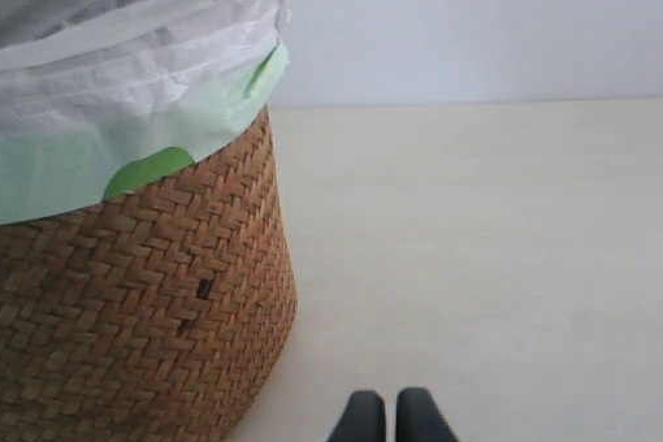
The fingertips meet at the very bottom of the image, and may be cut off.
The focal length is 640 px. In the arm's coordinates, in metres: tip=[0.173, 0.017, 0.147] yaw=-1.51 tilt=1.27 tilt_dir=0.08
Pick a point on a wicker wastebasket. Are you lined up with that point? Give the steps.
Wicker wastebasket: pixel (124, 355)
Where the gripper would land if lowered vertically: below the image
Offset right in the image ≈ -0.104 m
Offset up in the image ≈ 0.098 m
Image right, in the arm's axes = (cos(yaw), sin(yaw)) = (cos(-1.51), sin(-1.51)) = (0.061, -0.998)
Image up, in the arm's axes = (-sin(yaw), cos(yaw)) = (0.998, 0.061)
Move = offset right · image right + offset up · image up = -0.104 · (0.061, -0.998) + 0.098 · (0.998, 0.061) = (0.091, 0.110) m
New position = tip + move = (0.173, 0.017) + (0.091, 0.110) = (0.264, 0.127) m
Length of the move = √(0.091² + 0.110²) = 0.143 m
Lined up (within 0.02 m)? 0.143 ≥ 0.02, so no
